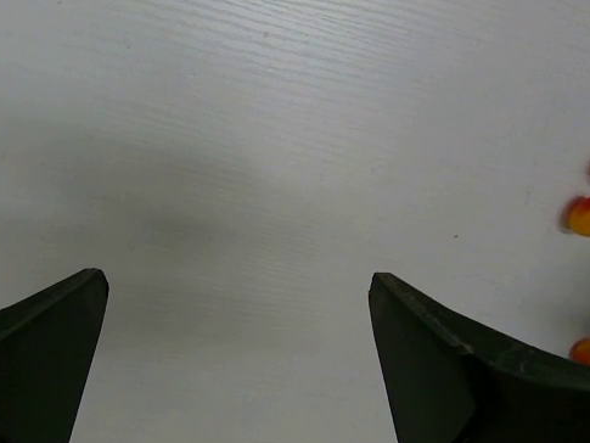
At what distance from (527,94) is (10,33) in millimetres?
277

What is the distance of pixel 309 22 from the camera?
0.805 feet

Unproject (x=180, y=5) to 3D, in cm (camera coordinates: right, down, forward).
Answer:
(-5.6, -10.5, 22.9)

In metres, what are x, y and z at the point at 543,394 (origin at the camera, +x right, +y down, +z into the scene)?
(0.032, 0.022, 0.063)

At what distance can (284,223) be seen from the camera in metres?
0.276

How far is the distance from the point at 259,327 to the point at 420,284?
0.345 ft

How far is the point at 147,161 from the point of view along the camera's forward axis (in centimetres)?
24.8

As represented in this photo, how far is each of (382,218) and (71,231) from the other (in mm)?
177

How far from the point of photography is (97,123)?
0.775 ft

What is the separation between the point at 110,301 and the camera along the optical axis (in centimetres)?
26.6

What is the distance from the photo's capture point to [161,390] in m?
0.292

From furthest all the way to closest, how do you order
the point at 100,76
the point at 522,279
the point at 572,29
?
the point at 522,279 → the point at 572,29 → the point at 100,76

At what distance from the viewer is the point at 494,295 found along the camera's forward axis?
0.325 metres

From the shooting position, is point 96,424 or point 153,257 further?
point 96,424

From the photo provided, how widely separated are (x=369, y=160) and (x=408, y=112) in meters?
0.033

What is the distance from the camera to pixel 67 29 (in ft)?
0.723

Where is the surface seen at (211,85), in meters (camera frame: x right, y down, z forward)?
(-0.043, -0.070, 0.244)

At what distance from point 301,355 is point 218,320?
6.0 centimetres

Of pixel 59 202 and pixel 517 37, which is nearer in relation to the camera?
pixel 59 202

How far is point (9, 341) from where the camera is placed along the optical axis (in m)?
0.088

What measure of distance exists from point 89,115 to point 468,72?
0.205m

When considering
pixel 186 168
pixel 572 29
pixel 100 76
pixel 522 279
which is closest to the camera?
pixel 100 76

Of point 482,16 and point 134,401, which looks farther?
point 134,401
